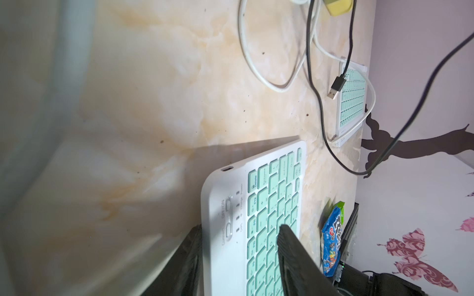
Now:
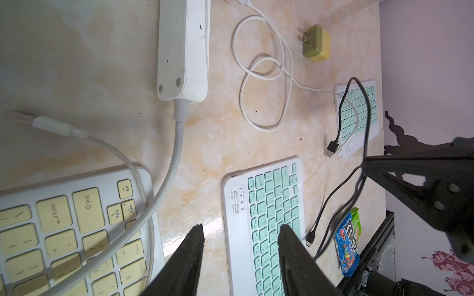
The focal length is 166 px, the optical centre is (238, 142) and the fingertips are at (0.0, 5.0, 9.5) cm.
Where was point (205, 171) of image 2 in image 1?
[164, 142]
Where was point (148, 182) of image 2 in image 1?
out of view
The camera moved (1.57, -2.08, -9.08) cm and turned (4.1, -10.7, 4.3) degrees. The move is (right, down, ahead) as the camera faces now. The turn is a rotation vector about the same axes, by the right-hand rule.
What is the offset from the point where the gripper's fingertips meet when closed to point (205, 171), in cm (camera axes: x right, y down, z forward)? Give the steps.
Same point in image 1: (164, 142)
Lens distortion: small, but non-square pixels can throw off triangulation
Depth ≈ 18.0 cm
Right of the camera ≈ -3.7 cm
Down from the camera ≈ 2.9 cm
From the fingertips = (right, down, depth) - fingertips = (-3.7, 2.9, 18.0) - (0.0, 5.0, 9.5) = (-3.7, -2.1, 8.5) cm
Would the fingertips close on that exact spot? no
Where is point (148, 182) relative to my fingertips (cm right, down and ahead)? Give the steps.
Same point in image 1: out of view, so can't triangulate
Depth ≈ 14.6 cm
Right of the camera ≈ -7.9 cm
Down from the camera ≈ 3.3 cm
From the fingertips = (right, down, depth) - fingertips = (-7.9, 3.3, 14.6) - (0.0, 5.0, 9.5) = (-7.9, -1.7, 5.1) cm
Would the fingertips close on that exact spot? no
